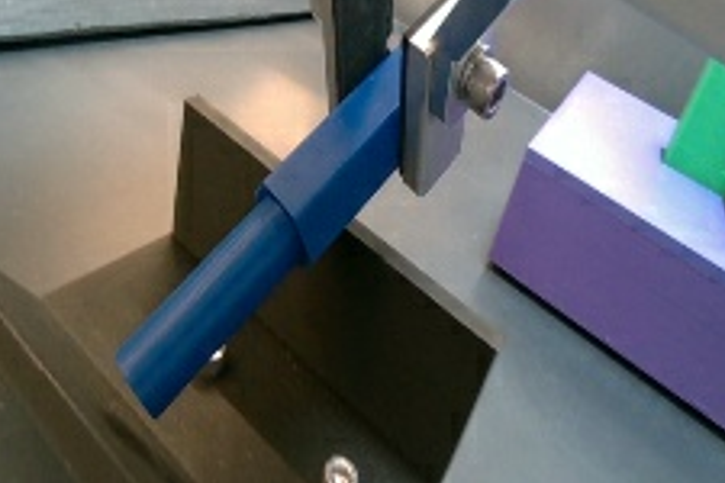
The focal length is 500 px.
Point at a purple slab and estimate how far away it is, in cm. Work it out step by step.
Position in the image: (594, 223)
Edges: (622, 355), (724, 214)
Span in pixels = √((724 - 622)² + (355 - 214)²) = 174 px
Real span ≈ 8.2 cm
Depth = focal length × real span / span in pixels = 500 × 8.2 / 174 = 23.6 cm
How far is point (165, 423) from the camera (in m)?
0.138
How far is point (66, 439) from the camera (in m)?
0.094
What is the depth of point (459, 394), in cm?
14.1
